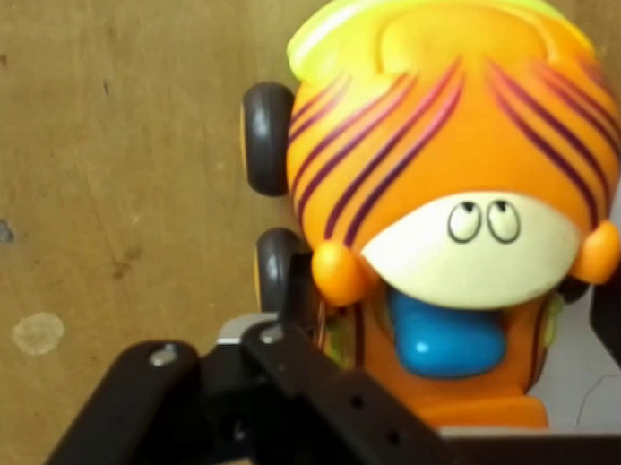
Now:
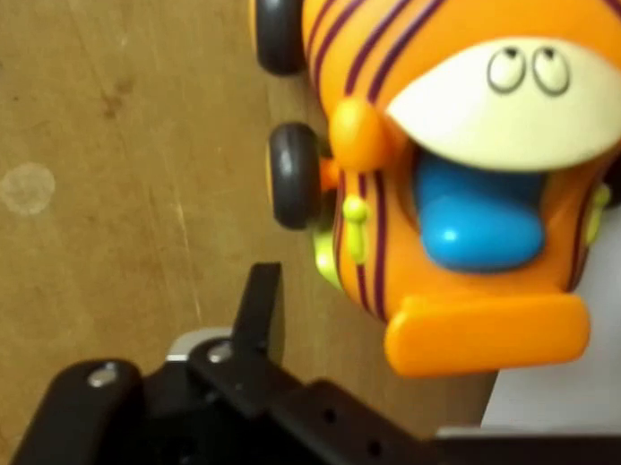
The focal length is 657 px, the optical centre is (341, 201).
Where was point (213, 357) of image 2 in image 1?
on the gripper
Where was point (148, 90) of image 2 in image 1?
[153, 257]
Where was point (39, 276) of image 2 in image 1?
[41, 404]
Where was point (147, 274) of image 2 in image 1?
hidden
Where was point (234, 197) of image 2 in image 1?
hidden
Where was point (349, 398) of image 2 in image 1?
on the gripper
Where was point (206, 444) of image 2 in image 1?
on the gripper
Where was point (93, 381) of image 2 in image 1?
on the gripper
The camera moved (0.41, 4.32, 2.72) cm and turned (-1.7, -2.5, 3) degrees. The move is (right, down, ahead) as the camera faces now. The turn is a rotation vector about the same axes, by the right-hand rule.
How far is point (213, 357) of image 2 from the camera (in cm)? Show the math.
In image 1: it moves with the camera, so can't triangulate
Depth by eye ≈ 11.3 cm
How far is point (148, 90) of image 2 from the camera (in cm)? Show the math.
In image 1: (153, 257)
Lens distortion: small
With the camera's turn undone = (153, 257) rotated by (1.7, 2.5, -3) degrees = (187, 246)
Shift in y = 246 - 90 = 156 px
Pixels from centre = 246 - 201 = 45 px
Depth = (focal length × move down - pixels from centre × move ahead) / shift = (657 × 4.32 - 45 × 2.72) / 156 = (2838.24 - 122.4) / 156 = 2715.84 / 156 = 17.4 cm
